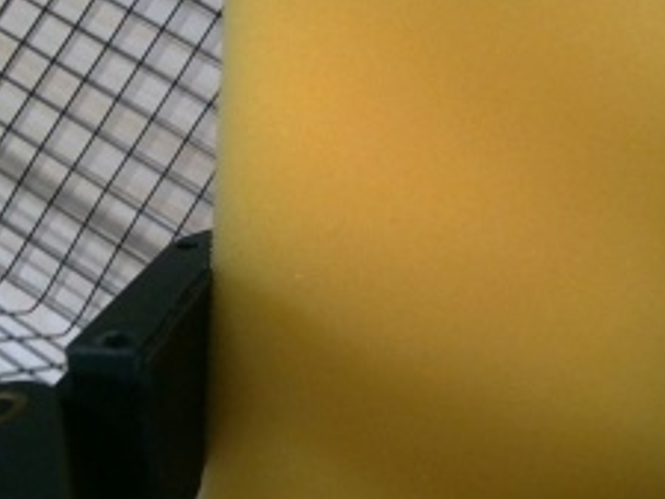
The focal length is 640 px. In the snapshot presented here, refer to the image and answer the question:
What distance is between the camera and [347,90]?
77 mm

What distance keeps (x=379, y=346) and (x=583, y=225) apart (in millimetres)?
28

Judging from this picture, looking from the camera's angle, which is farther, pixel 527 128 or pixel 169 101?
pixel 169 101

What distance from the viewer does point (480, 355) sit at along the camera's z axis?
7.5 centimetres

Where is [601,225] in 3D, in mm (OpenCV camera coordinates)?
(32, -3, 73)

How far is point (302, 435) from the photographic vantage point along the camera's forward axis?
3.08 inches

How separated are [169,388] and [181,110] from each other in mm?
148

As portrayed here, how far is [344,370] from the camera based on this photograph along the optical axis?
0.254 ft

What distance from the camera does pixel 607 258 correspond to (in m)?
0.073

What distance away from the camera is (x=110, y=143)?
0.679 feet

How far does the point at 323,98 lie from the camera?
0.253 feet

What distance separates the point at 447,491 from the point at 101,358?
41 millimetres

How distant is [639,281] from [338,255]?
36 millimetres

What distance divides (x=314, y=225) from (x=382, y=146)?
0.041 ft

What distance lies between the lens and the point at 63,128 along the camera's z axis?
0.210 m

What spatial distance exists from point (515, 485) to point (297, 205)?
1.65 inches

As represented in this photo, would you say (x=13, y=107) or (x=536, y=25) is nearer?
(x=536, y=25)

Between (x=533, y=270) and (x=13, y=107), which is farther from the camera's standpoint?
(x=13, y=107)

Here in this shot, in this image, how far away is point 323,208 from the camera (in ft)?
0.254

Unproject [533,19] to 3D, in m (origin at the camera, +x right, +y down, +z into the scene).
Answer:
(0.024, -0.028, 0.074)

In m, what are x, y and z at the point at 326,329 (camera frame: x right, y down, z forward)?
(0.000, 0.009, 0.078)
